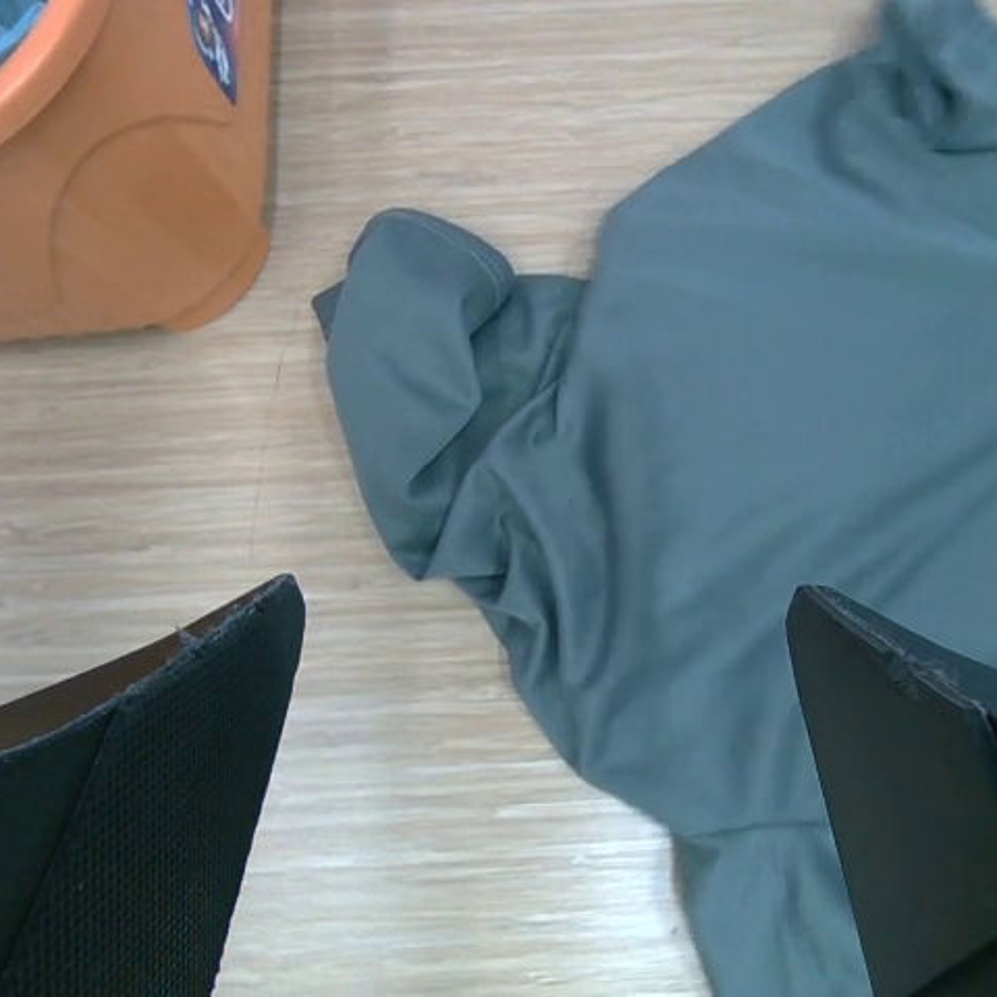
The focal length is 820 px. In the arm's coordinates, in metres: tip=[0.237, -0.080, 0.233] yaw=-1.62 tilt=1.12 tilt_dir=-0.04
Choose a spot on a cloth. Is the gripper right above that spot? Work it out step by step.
Cloth: at (881, 354)
Where the gripper would land: (560, 664)
Error right in the picture ≈ 0.154 m
Error up in the picture ≈ 0.147 m
Picture right, in the arm's axes = (cos(yaw), sin(yaw)) = (cos(-1.62), sin(-1.62)) = (-0.049, -0.999)
Picture up, in the arm's axes = (-sin(yaw), cos(yaw)) = (0.999, -0.049)
Move = error right × picture right + error up × picture up = 0.154 × (-0.049, -0.999) + 0.147 × (0.999, -0.049) = (0.139, -0.161) m
Goal = tip + move = (0.237, -0.080) + (0.139, -0.161) = (0.376, -0.241) m
Length of the move = √(0.139² + (-0.161)²) = 0.213 m
Lined up (within 0.02 m)? 0.213 ≥ 0.02, so no
